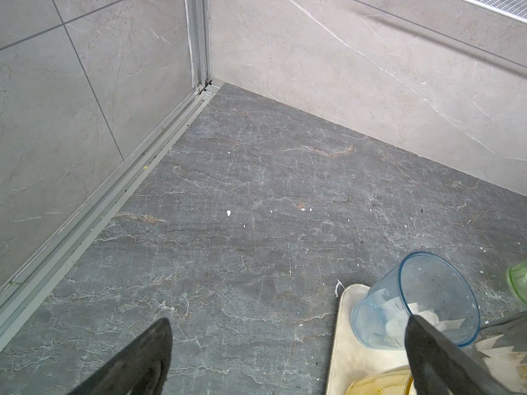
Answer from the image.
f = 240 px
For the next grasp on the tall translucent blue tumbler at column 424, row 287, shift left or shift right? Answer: Right, as far as I can tell.
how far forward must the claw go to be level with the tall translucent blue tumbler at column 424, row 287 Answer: 139 mm or so.
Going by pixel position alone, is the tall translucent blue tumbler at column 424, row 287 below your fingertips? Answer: No.
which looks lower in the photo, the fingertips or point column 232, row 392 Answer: Point column 232, row 392 is lower in the photo.
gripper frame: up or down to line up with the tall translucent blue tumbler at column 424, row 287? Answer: You'd move down.
